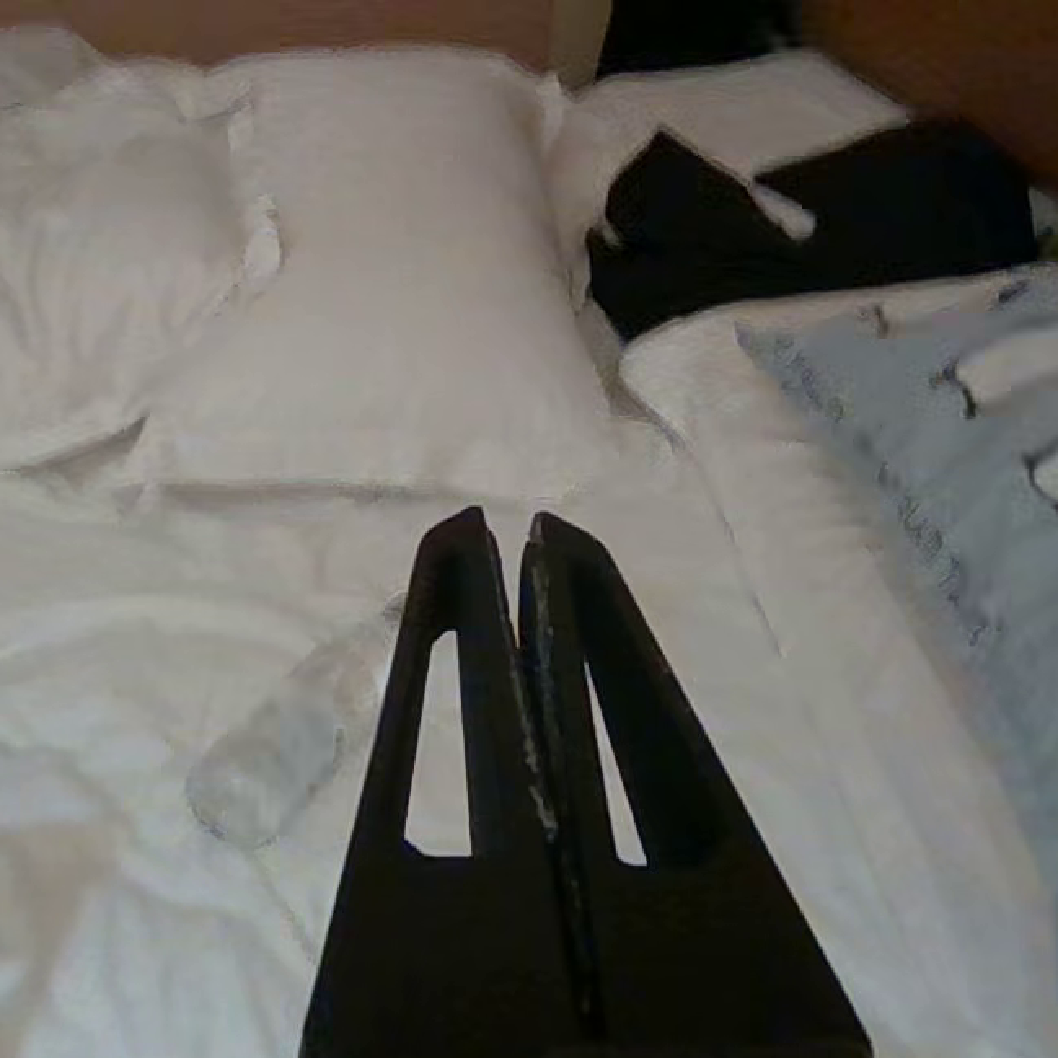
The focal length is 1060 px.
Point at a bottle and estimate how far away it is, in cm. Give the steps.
Pixel: (260, 776)
Edge pixels: (278, 685), (345, 752)
Apparent span = sqrt((345 - 278)^2 + (752 - 685)^2) = 95 px
True span: about 6.0 cm
Distance from the camera = focal length * true span / apparent span = 1060 * 6.0 / 95 = 66.9 cm
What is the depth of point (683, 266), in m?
1.105
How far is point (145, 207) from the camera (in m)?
1.009
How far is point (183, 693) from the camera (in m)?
0.742
